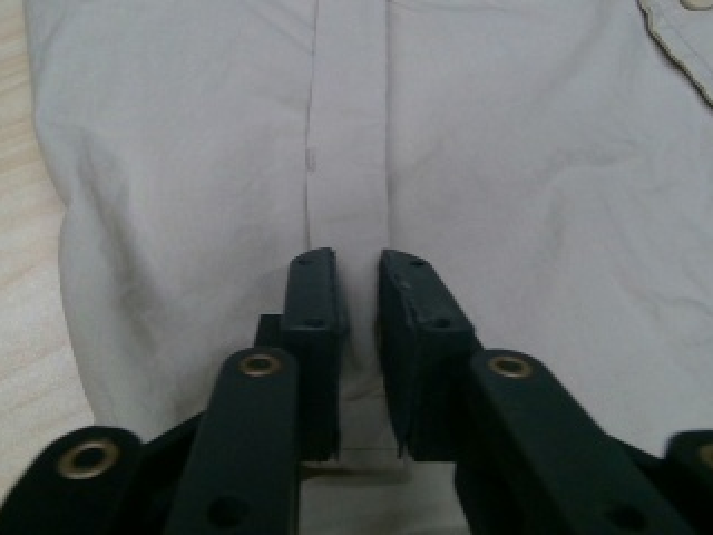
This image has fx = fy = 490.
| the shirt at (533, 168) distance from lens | 5.1 inches |
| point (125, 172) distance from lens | 4.2 inches |
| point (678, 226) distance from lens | 5.0 inches |
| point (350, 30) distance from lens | 5.7 inches |
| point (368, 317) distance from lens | 3.9 inches |
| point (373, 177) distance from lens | 4.4 inches |
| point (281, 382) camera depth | 2.5 inches |
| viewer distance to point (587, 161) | 5.2 inches |
